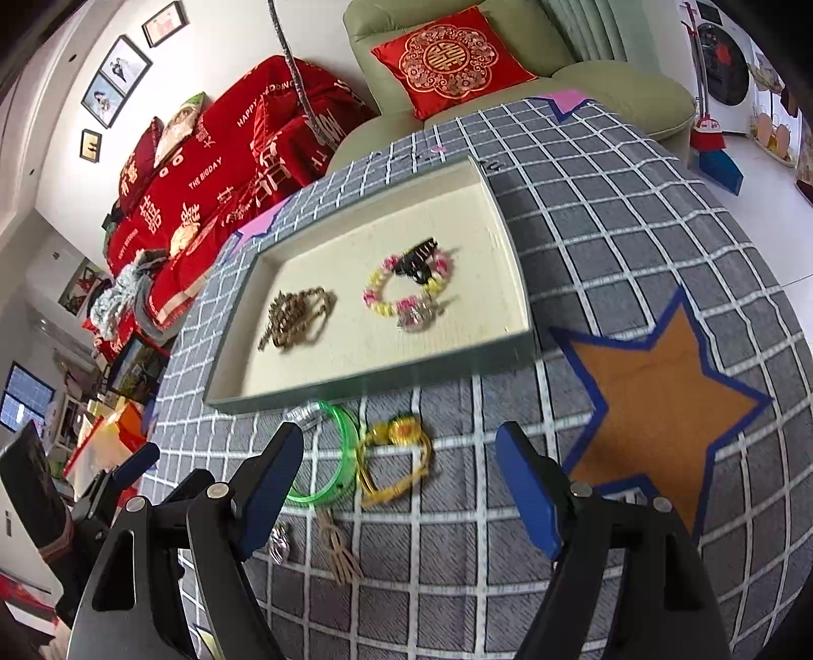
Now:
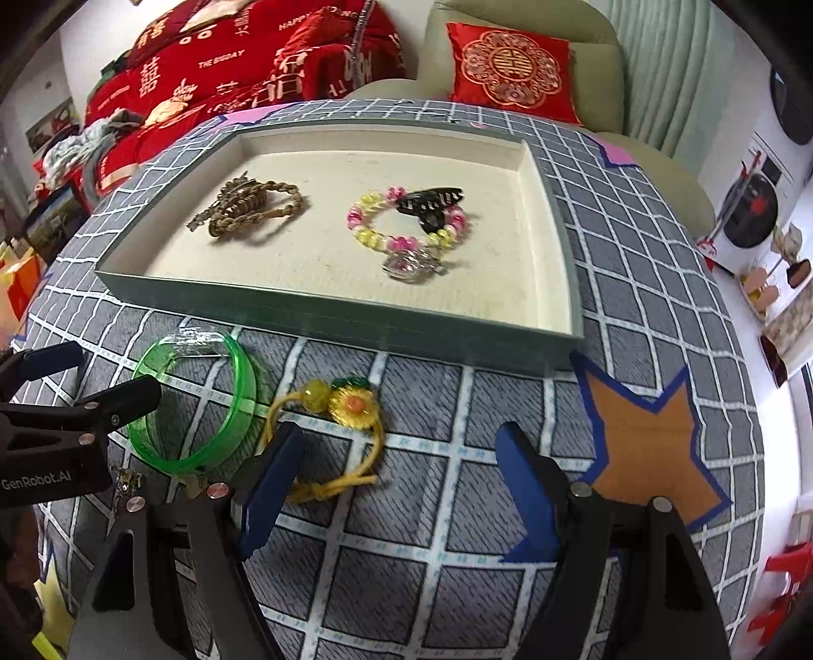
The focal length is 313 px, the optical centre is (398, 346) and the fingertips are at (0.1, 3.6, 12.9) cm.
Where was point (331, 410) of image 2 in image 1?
[391, 439]
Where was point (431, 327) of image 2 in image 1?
[443, 361]
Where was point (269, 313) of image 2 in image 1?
[339, 389]
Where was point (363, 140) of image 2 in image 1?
[354, 219]
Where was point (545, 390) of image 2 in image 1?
[538, 370]
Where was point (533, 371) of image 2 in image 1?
[524, 360]
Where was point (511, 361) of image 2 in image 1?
[505, 360]
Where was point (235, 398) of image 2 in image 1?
[343, 449]
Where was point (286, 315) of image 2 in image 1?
[350, 387]
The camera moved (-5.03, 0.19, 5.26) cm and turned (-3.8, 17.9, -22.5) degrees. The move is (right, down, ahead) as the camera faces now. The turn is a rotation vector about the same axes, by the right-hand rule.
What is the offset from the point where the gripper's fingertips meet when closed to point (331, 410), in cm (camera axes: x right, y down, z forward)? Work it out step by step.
Same point in image 1: (391, 439)
Lens distortion: small
With the camera's turn undone = (391, 439) rotated by (3.8, -17.9, 22.5) degrees = (258, 393)
Parallax in x = 258 - 331 = -73 px
Pixels from centre = 258 - 398 = -140 px
Depth = (focal length × move right - pixels from centre × move ahead) / parallax = (313 × (-5.03) - (-140) × 5.26) / (-73) = (-1574.39 - (-736.4)) / (-73) = -837.99 / (-73) = 11.5 cm
Right of the camera = (x - centre x) × depth / focal length = (331 - 398) × 11.5 / 313 = -2.5 cm
Down from the camera = (y - centre y) × depth / focal length = (410 - 346) × 11.5 / 313 = 2.4 cm
From the fingertips = (right, down, depth) - fingertips = (-2.5, 2.4, 11.5) - (0.1, 3.6, 12.9) = (-2.6, -1.2, -1.4) cm
Between the fingers? maybe
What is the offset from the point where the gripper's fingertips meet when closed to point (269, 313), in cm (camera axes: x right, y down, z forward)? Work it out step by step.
Same point in image 1: (339, 389)
Lens distortion: too large to triangulate
Depth by eye ≈ 13.1 cm
Right of the camera ≈ -5.7 cm
Down from the camera ≈ -1.5 cm
From the fingertips = (right, down, depth) - fingertips = (-5.7, -1.5, 13.1) - (0.1, 3.6, 12.9) = (-5.8, -5.1, 0.2) cm
Between the fingers? no
